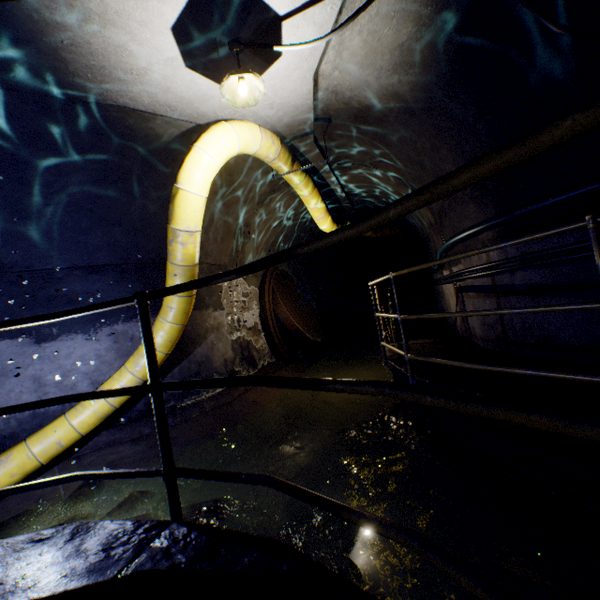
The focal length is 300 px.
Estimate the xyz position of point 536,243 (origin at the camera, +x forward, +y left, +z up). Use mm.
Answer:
(3201, -2526, 605)

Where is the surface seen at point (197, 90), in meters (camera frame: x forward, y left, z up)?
(3.53, 1.21, 2.46)

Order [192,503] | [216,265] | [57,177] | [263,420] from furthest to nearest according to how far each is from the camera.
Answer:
[216,265], [263,420], [57,177], [192,503]

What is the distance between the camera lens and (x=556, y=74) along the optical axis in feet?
8.64

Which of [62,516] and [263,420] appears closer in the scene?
[62,516]

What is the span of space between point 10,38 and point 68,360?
3.81 meters

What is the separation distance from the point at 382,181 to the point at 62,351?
6599 millimetres

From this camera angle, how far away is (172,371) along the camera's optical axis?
17.0 feet

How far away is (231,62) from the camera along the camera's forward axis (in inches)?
127

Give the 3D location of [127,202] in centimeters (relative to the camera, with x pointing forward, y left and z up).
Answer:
(464, 266, 150)

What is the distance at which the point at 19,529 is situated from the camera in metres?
3.28

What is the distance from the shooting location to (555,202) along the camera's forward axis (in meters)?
2.89

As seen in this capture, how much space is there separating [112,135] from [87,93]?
67 cm

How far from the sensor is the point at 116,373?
434 centimetres

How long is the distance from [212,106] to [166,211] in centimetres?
192

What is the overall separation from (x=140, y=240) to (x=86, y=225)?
2.40ft

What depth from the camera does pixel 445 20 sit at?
2.82m

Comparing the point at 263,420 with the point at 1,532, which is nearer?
the point at 1,532

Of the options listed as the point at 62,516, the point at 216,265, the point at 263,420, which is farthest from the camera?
the point at 216,265

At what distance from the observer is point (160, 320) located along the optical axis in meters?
4.42

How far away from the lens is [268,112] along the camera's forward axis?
4137mm

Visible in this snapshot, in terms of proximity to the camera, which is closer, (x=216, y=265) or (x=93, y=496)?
(x=93, y=496)

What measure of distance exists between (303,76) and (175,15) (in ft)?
4.89
